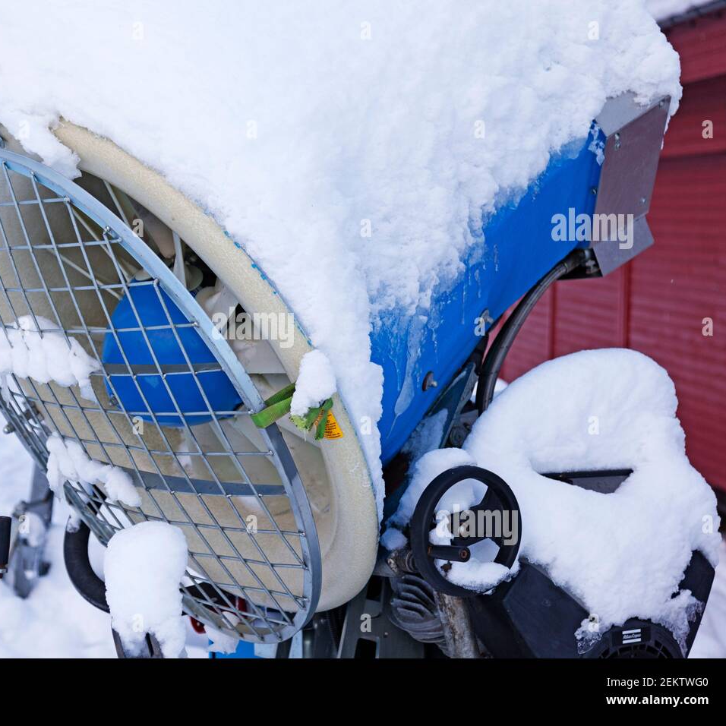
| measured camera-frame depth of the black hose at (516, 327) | 6.3 ft. |
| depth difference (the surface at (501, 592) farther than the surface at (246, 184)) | 0.8 ft. |
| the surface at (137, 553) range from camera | 4.5 ft. |
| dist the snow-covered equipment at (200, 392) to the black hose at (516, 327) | 2.2 ft. |
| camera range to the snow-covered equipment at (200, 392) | 5.2 ft. |
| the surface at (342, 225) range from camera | 4.7 ft. |
